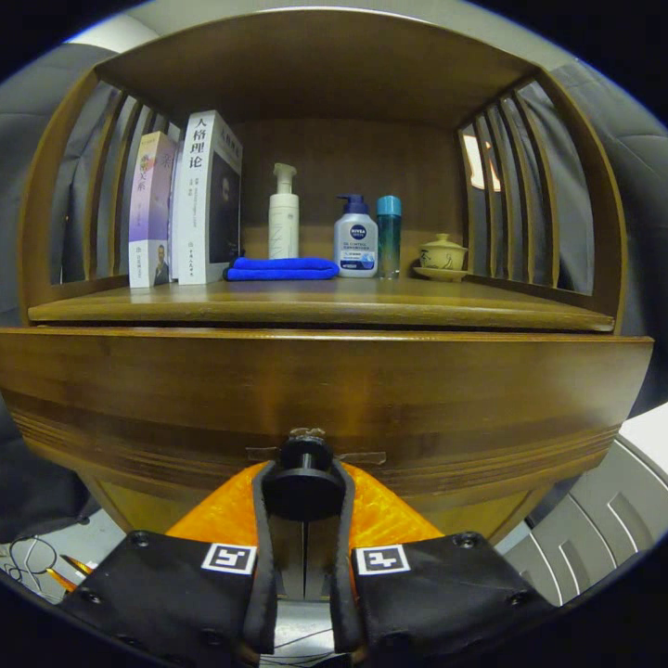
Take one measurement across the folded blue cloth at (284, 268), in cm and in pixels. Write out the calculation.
Real span ≈ 13.2 cm
Opposite edges: (227, 269), (339, 268)
Span in the image = √((339 − 227)² + (269 − 268)²) = 112 px
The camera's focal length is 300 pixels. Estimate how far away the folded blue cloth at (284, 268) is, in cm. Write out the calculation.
Depth = focal length × real span / span in the image = 300 × 13.2 / 112 = 35.4 cm
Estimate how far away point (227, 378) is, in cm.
14.2
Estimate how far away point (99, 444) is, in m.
0.161
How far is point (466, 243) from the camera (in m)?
0.451
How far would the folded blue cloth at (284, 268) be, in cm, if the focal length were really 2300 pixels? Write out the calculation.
Depth = focal length × real span / span in the image = 2300 × 13.2 / 112 = 271.1 cm
